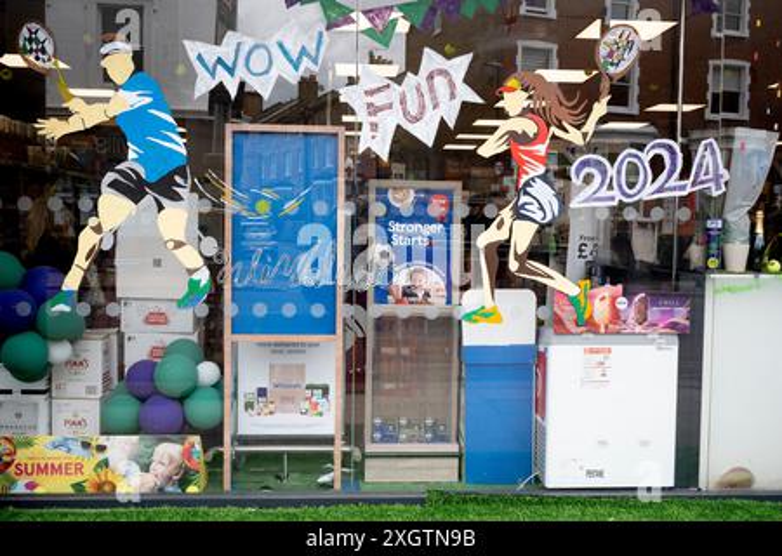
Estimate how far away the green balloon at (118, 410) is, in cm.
458.6
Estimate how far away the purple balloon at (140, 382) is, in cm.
464.8
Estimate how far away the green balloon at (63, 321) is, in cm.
453.5
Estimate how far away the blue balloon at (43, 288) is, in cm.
455.9
